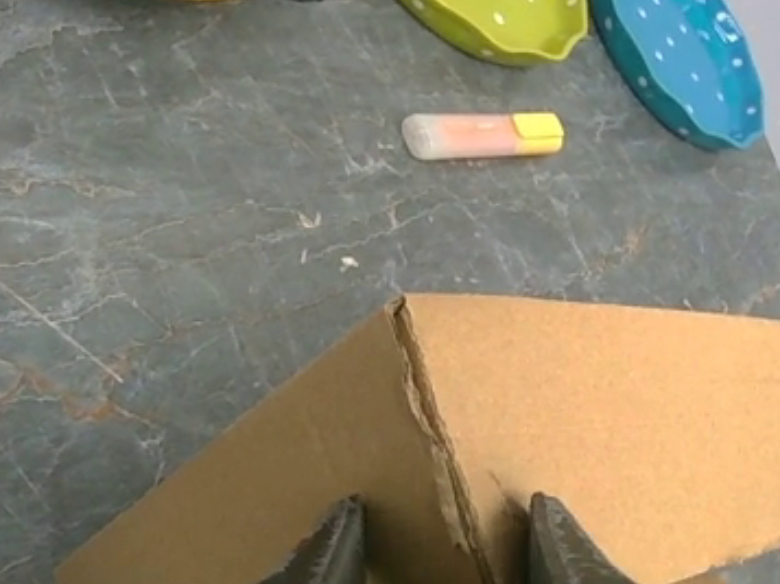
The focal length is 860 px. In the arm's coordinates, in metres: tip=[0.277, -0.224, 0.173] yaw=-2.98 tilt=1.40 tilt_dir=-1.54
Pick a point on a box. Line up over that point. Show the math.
Box: at (704, 440)
Where the gripper would land: (448, 519)
Gap right in the picture ~ 0.056 m
Gap up in the picture ~ 0.026 m
Picture right, in the arm's axes = (cos(yaw), sin(yaw)) = (cos(-2.98), sin(-2.98)) = (-0.987, -0.161)
Picture up, in the arm's axes = (-sin(yaw), cos(yaw)) = (0.161, -0.987)
Move = gap right * picture right + gap up * picture up = 0.056 * (-0.987, -0.161) + 0.026 * (0.161, -0.987) = (-0.051, -0.035) m
Target = tip + move = (0.277, -0.224) + (-0.051, -0.035) = (0.226, -0.259) m
Distance to move = sqrt((-0.051)**2 + (-0.035)**2) = 0.062 m
Lined up to begin with (within 0.02 m)? 0.062 >= 0.02, so no
